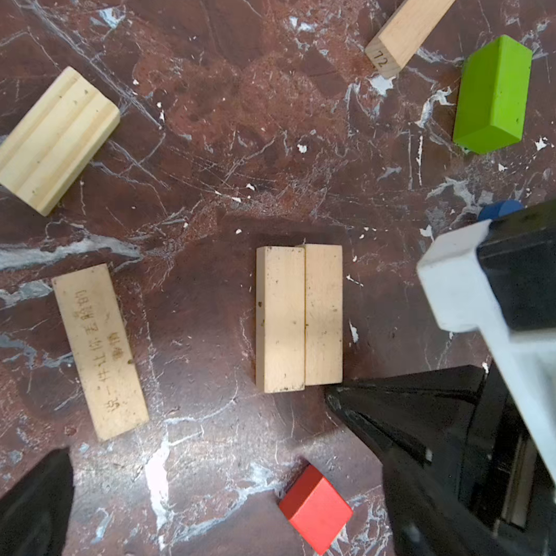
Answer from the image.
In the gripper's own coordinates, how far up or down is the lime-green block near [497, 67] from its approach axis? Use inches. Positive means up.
3.8

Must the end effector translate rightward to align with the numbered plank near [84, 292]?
no

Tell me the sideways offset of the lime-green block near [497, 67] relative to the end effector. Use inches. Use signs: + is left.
-7.1

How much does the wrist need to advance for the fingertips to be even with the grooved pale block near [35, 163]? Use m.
0.104

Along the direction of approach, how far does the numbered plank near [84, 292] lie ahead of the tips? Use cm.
8.4

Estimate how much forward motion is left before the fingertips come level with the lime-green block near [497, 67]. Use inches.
8.0

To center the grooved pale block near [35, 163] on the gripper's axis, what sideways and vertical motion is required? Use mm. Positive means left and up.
[87, 56]

